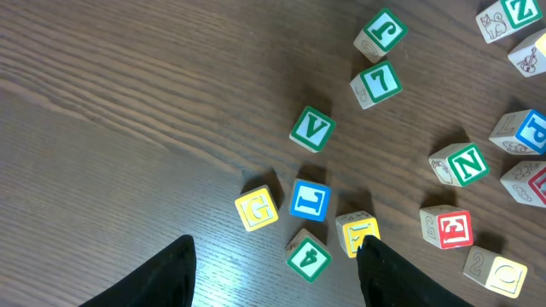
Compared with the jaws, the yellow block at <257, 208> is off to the left.
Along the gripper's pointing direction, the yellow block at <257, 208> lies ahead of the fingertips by 12 centimeters.
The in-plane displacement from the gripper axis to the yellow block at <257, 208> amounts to 1 centimeter left and 7 centimeters down.
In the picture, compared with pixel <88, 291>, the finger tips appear higher.
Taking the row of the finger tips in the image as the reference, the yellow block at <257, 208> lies above it.
